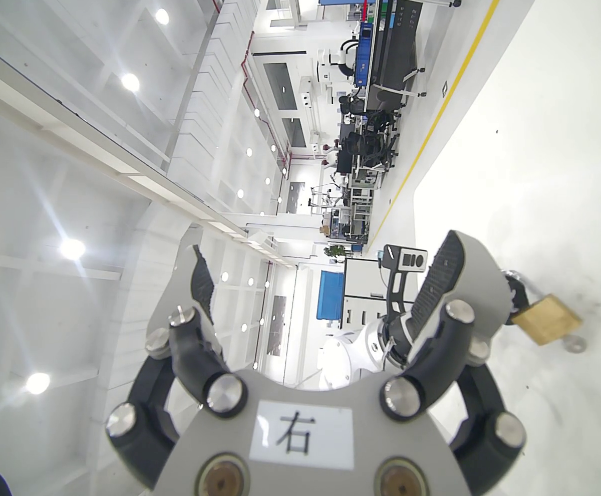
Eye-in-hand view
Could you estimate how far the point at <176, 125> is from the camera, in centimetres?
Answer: I'd estimate 418.3 centimetres.
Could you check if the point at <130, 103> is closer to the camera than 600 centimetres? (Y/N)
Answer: Y
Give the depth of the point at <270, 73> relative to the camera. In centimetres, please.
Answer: Depth: 602.4 centimetres.
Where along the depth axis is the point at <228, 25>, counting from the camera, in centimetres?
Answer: 421.0 centimetres, roughly.
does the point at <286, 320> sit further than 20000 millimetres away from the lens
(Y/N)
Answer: N
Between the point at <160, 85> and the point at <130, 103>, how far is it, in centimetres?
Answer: Roughly 76.2 centimetres in a straight line.
